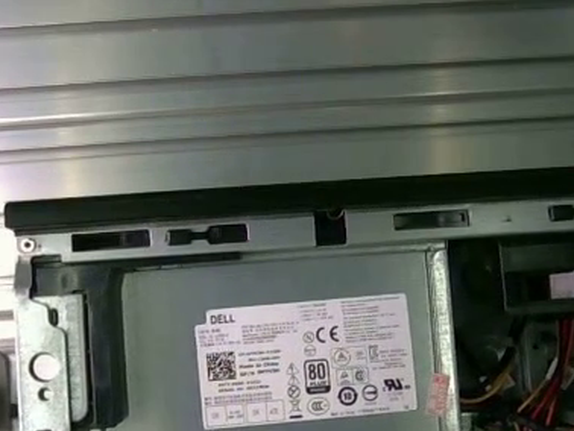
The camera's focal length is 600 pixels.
<question>The white paper sticker at (310,360): how wide?</question>
<answer>Probably around 4.2 centimetres.</answer>
<question>What is the longest measurement of the white paper sticker at (310,360)?</question>
<answer>My estimate is 7.7 centimetres.</answer>
<question>what depth is the white paper sticker at (310,360) at</question>
<answer>Roughly 21.6 centimetres from the viewpoint.</answer>
